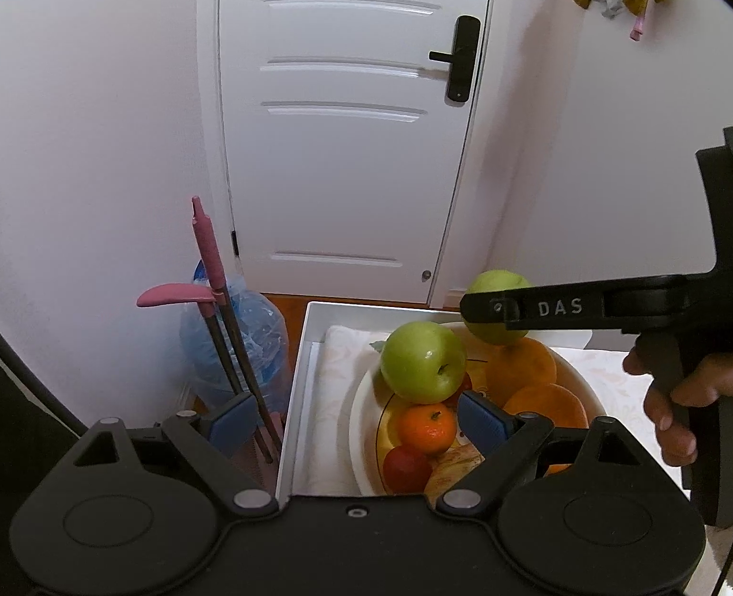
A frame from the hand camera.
For the white tray at x=310, y=329 versus the white bowl at x=363, y=415, closer to the camera is the white bowl.
The distance between the lens and pixel x=356, y=151 is 1.029 metres.
The camera sees the red fruit at x=405, y=470 at a depth of 0.190 metres.
Comparing the green apple at x=422, y=362 and the pink-handled mop at x=210, y=263, the more distant object is the pink-handled mop.
The depth offset of the white door at x=344, y=144 relative to the mandarin at x=428, y=427 is 0.805 metres.
